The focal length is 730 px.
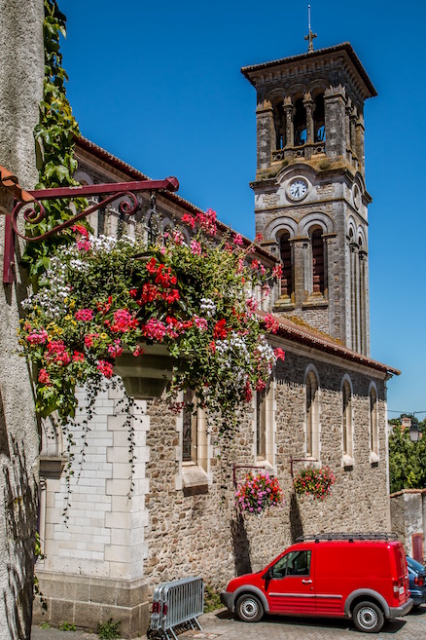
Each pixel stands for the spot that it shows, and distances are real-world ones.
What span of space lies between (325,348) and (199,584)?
27.4 ft

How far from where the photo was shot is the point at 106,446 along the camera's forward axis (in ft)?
38.5

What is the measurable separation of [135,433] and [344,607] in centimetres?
487

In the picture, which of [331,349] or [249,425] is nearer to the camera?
[249,425]

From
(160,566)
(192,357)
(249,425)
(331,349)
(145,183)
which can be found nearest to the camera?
(145,183)

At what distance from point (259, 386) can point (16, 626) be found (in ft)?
7.83

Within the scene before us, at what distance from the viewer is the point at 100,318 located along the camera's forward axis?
420 centimetres

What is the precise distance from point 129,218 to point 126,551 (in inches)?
266

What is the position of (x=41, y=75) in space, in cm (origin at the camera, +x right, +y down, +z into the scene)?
(-107, -152, 454)

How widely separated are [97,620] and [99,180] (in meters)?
8.50

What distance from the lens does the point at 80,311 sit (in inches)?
163

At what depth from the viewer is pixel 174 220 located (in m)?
17.4

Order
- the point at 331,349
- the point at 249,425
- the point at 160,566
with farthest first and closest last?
the point at 331,349 > the point at 249,425 > the point at 160,566

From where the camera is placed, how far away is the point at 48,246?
14.3 ft

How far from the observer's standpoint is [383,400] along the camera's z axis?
26.6 m

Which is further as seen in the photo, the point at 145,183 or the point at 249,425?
the point at 249,425

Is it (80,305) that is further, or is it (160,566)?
(160,566)

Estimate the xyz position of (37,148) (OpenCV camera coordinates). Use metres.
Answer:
(-1.07, -1.04, 4.45)

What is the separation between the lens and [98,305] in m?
4.20

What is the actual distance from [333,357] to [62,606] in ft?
37.2

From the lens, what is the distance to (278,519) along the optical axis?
16.7 metres

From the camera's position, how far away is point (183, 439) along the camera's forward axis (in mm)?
13658

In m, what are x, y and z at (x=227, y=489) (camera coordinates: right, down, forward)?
(0.28, 3.33, 14.37)
